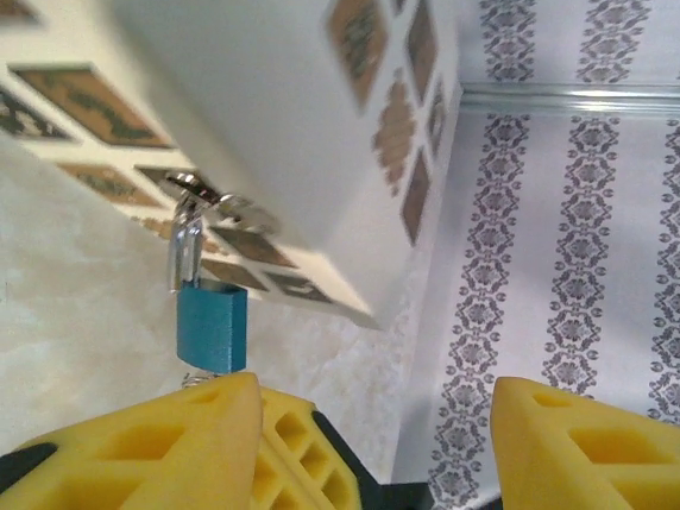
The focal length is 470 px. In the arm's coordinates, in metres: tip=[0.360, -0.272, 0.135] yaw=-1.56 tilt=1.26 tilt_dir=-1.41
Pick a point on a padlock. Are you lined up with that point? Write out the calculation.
Padlock: pixel (212, 326)
Where the gripper would land if it went straight down: (230, 366)
Error right in the picture: about 0.024 m (measured in the arm's xy plane; from this camera angle, the point appears left of the landing spot)
Error up in the picture: about -0.007 m (measured in the arm's xy plane; from this camera angle, the point appears above the landing spot)
Picture right, in the arm's axes = (cos(yaw), sin(yaw)) = (cos(-1.56), sin(-1.56)) = (0.011, -1.000)
Picture up, in the arm's axes = (-sin(yaw), cos(yaw)) = (1.000, 0.011)
Move = error right * picture right + error up * picture up = 0.024 * (0.011, -1.000) + (-0.007) * (1.000, 0.011) = (-0.007, -0.024) m
Target = tip + move = (0.360, -0.272) + (-0.007, -0.024) = (0.353, -0.296) m
Distance to move = sqrt((-0.007)^2 + (-0.024)^2) = 0.025 m
Lined up (within 0.02 m)? 0.025 >= 0.02, so no
